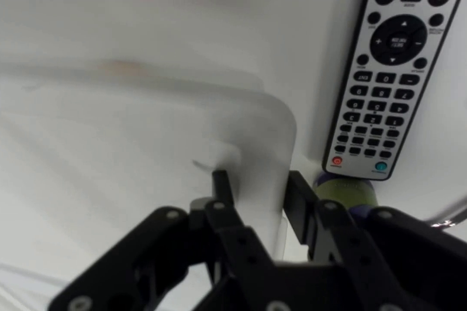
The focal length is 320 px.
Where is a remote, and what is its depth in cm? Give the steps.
Location: (389, 87)
Edge pixels: (347, 72), (422, 95)
Apparent size = √((422 − 347)² + (95 − 72)²) = 78 px
Physical size ≈ 5.1 cm
Depth = focal length × physical size ÷ apparent size = 320 × 5.1 ÷ 78 = 20.9 cm
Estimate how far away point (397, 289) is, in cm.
7.5
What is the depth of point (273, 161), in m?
0.150
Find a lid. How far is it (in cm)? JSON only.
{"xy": [91, 151], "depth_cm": 17.9}
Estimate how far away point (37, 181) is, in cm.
21.0
